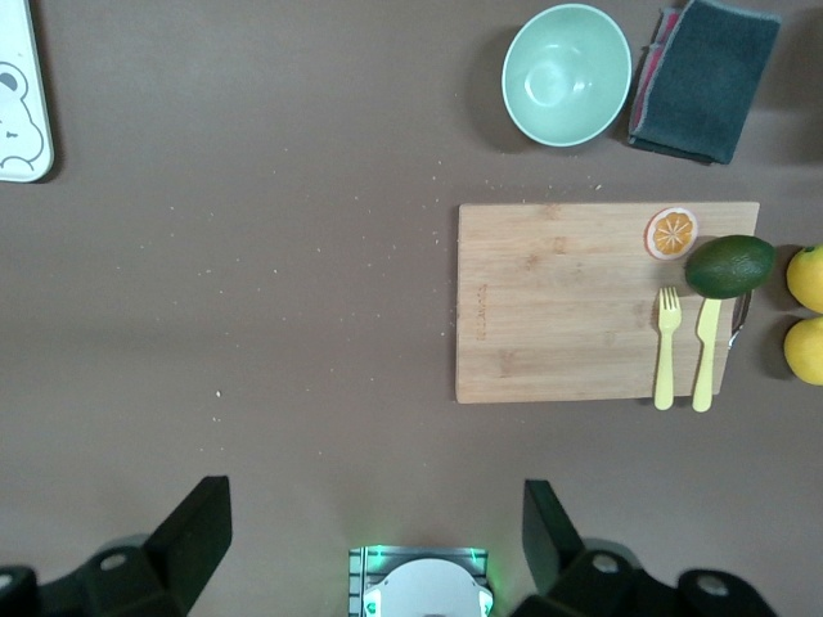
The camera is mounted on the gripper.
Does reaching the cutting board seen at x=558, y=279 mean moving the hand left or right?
right
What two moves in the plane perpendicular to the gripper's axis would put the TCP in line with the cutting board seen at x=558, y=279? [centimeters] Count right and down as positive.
(17.5, -4.9)
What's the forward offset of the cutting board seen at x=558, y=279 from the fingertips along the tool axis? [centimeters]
39.9
